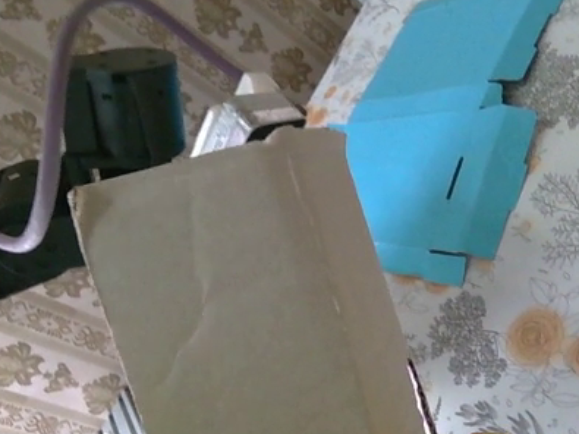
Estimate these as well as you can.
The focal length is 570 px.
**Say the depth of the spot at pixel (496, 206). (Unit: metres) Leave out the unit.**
0.441

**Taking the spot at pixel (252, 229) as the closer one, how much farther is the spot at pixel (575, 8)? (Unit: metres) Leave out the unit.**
0.412

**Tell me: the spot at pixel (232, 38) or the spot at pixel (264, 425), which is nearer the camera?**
spot at pixel (264, 425)

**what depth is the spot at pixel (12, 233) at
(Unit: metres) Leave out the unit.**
0.342

